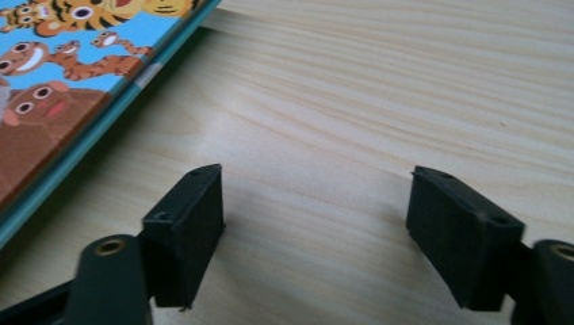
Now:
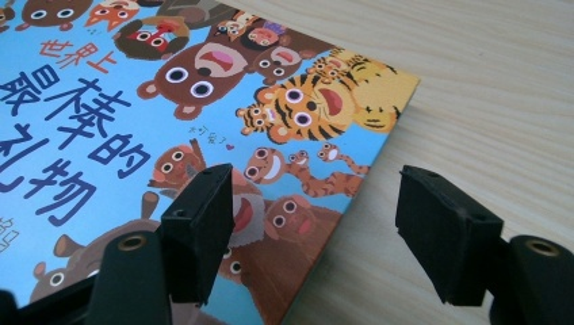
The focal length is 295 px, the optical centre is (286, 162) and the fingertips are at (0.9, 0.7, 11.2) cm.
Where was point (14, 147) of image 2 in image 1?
out of view
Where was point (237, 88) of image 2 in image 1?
out of view
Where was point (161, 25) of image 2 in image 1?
out of view
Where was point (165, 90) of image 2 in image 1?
out of view
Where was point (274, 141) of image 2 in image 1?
[40, 35]
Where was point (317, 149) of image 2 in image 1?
[92, 38]
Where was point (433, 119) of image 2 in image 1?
[267, 24]
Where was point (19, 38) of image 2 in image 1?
out of view
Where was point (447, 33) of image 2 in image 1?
out of view
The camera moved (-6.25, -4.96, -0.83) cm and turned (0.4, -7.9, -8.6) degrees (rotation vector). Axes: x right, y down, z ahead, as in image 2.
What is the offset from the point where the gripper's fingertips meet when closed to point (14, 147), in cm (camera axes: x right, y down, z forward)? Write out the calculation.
Same point in image 1: out of view, so can't triangulate
Estimated depth: about 12.9 cm
Right of the camera = (x - centre x) * depth / focal length = (14 - 286) * 12.9 / 295 = -11.9 cm
Down from the camera = (y - centre y) * depth / focal length = (147 - 162) * 12.9 / 295 = -0.7 cm
From the fingertips = (right, down, depth) - fingertips = (-11.9, -0.7, 12.9) - (0.9, 0.7, 11.2) = (-12.8, -1.4, 1.7) cm
Is that point where the fingertips would close? no
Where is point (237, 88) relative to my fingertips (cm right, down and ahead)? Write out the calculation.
Same point in image 1: out of view, so can't triangulate
Estimated depth: about 14.6 cm
Right of the camera = (x - centre x) * depth / focal length = (237 - 286) * 14.6 / 295 = -2.4 cm
Down from the camera = (y - centre y) * depth / focal length = (88 - 162) * 14.6 / 295 = -3.7 cm
From the fingertips = (right, down, depth) - fingertips = (-2.4, -3.7, 14.6) - (0.9, 0.7, 11.2) = (-3.3, -4.4, 3.4) cm
Is that point where the fingertips would close? no
